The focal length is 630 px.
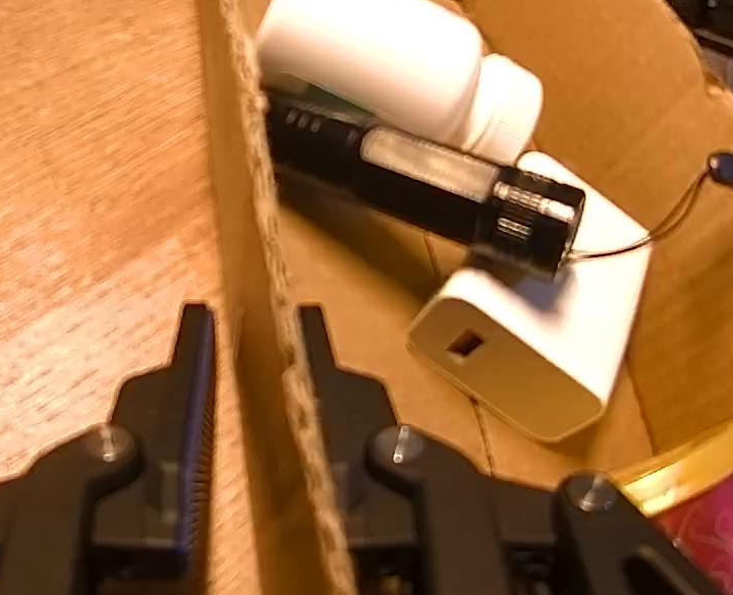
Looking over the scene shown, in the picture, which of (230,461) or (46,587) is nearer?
(46,587)

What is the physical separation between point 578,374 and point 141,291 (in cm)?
9.7

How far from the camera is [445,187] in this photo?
0.419 ft

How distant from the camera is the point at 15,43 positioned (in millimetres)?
149

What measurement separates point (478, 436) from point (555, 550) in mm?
69

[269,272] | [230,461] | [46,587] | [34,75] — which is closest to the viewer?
[46,587]

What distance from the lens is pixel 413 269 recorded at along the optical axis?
0.528ft

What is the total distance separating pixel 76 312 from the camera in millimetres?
124

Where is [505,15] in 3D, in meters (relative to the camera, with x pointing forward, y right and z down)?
(0.207, 0.054, -0.099)

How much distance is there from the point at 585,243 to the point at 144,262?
0.346 ft

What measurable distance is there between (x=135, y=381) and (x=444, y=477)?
52mm

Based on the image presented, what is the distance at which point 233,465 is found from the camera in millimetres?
124

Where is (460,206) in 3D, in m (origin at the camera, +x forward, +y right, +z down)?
(0.127, 0.020, -0.018)

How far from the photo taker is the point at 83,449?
0.077 m

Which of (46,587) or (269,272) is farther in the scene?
(269,272)

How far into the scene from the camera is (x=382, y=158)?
133 millimetres

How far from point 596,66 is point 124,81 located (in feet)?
0.465

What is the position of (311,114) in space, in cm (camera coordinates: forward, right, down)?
(14.0, -1.2, -4.2)

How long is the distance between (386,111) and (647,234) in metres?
0.079

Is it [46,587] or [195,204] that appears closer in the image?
[46,587]

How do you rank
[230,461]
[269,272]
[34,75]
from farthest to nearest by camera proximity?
[34,75] → [230,461] → [269,272]

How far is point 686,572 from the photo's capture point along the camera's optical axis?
6.6 centimetres

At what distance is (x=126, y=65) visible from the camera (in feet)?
0.528
